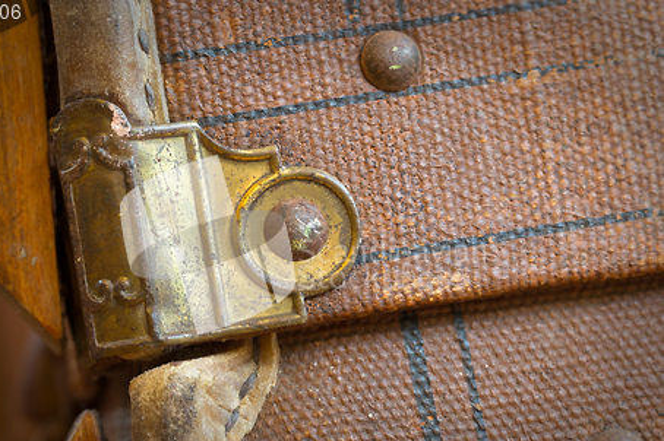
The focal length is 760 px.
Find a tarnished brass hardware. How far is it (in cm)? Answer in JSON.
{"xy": [221, 240], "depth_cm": 12.3}
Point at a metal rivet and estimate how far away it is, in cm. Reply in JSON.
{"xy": [391, 60], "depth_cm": 12.9}
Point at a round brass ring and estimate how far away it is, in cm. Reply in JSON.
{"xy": [338, 227], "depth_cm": 12.7}
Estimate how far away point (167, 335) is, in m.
0.119
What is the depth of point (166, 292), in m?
0.119
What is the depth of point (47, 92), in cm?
13.1
